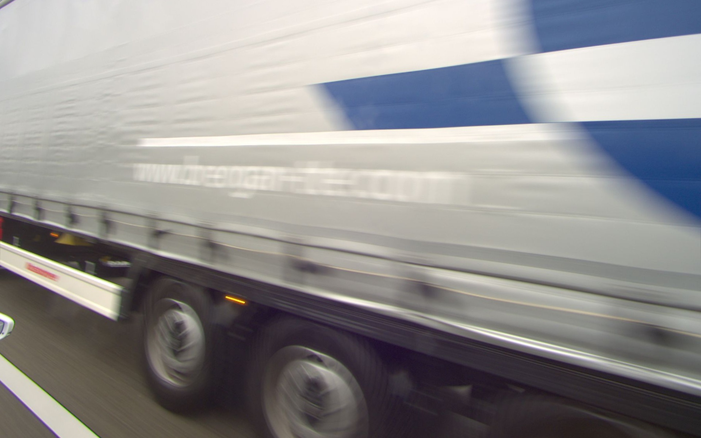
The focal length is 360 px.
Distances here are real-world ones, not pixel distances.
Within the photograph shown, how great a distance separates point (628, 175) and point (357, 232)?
108 cm

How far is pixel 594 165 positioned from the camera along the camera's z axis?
1.24m

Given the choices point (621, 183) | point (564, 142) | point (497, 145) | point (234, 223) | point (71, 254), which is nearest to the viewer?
point (621, 183)

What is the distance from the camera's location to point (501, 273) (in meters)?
1.38

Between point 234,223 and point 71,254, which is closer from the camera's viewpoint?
point 234,223

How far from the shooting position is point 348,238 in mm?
1701

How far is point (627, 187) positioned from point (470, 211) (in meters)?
0.54

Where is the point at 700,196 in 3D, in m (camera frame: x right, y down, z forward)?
(0.98, -0.09, 1.01)

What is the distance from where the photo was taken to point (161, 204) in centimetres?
266

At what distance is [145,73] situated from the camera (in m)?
2.81

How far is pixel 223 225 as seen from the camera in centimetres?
224

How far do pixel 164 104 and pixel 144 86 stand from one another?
30cm

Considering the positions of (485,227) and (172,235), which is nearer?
(485,227)

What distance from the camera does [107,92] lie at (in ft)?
10.5

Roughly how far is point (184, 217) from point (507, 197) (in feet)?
6.66

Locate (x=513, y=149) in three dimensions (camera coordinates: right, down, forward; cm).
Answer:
(62, -29, 138)

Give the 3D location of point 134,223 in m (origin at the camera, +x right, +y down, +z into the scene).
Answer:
(-1.57, -0.03, 2.59)

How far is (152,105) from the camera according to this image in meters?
2.84

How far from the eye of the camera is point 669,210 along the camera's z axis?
1.09 m

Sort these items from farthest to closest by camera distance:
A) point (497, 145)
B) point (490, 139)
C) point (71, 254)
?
point (71, 254) → point (490, 139) → point (497, 145)

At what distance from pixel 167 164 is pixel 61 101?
2.37 m

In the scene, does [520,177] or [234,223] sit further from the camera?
[234,223]

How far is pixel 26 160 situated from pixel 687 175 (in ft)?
17.9
